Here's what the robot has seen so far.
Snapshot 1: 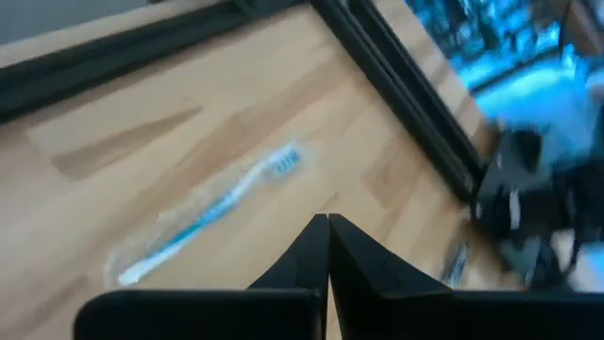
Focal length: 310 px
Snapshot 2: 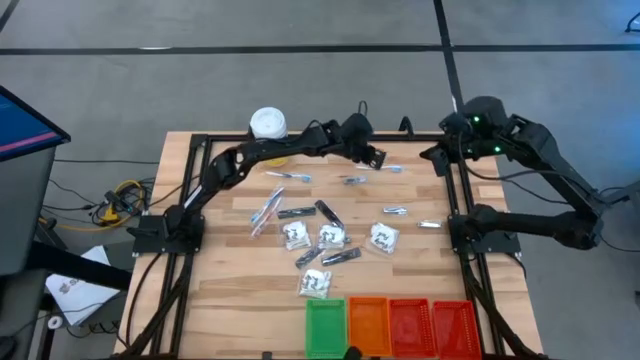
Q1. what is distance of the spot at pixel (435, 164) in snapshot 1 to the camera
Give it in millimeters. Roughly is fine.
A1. 370

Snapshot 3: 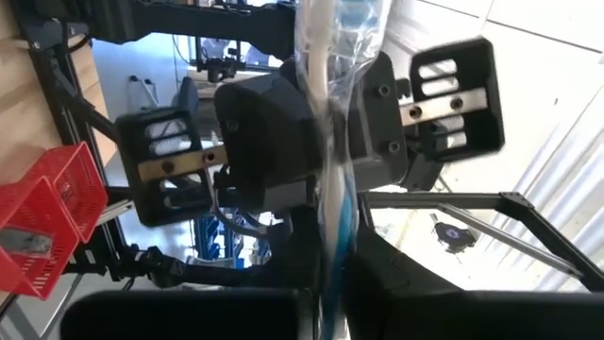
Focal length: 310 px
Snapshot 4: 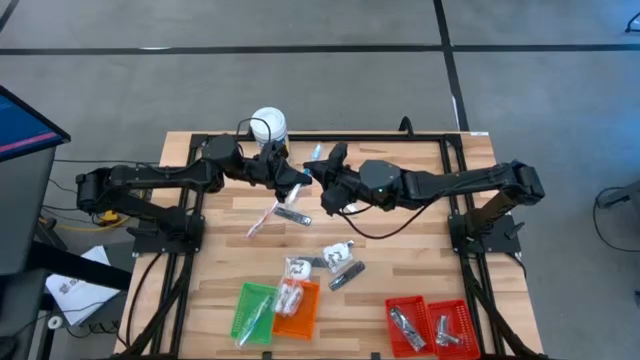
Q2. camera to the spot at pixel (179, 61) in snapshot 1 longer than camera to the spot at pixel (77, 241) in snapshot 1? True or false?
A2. true

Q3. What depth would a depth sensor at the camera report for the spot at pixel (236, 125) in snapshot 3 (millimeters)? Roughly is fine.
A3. 131

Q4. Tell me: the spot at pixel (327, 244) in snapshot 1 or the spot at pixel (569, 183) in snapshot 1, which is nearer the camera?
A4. spot at pixel (327, 244) in snapshot 1

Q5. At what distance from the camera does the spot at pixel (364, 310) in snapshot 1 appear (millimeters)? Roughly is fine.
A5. 66

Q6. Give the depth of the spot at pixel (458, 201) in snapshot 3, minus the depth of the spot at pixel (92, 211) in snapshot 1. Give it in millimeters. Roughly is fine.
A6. 573

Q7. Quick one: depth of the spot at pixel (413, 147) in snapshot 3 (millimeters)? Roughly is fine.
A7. 164

